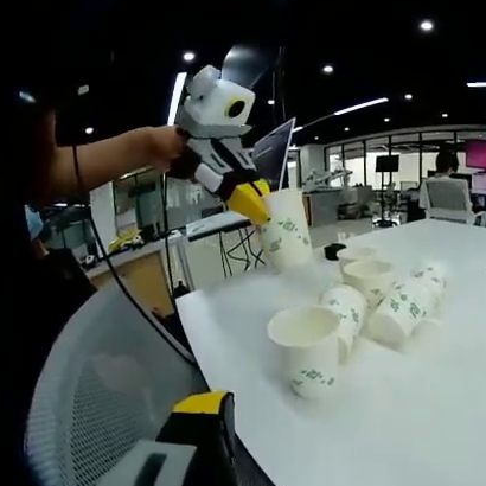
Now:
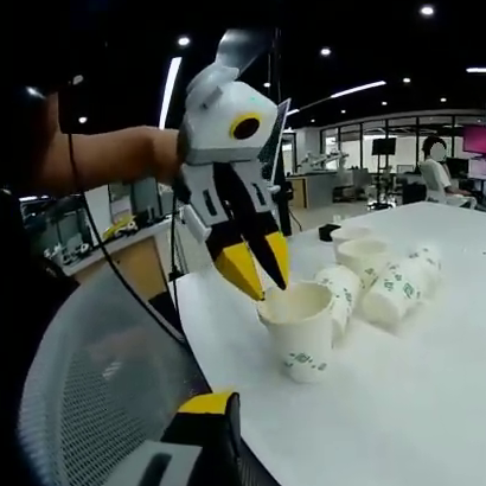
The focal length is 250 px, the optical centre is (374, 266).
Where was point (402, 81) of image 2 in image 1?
[404, 97]
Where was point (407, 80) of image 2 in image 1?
[409, 96]
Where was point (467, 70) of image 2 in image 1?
[468, 84]
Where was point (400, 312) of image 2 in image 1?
[406, 331]
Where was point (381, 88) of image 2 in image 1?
[383, 104]
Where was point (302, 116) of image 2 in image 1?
[306, 133]
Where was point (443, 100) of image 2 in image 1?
[445, 115]
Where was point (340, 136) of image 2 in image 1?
[344, 154]
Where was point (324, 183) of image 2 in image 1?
[328, 200]
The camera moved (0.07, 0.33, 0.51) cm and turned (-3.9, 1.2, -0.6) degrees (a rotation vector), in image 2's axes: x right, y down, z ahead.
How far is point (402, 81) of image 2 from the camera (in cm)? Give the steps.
Same point in image 1: (404, 97)
Lens distortion: too large to triangulate
Estimated depth ≈ 310.5 cm
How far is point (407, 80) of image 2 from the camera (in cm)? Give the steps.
Same point in image 1: (409, 96)
Lens distortion: too large to triangulate
Estimated depth ≈ 306.4 cm
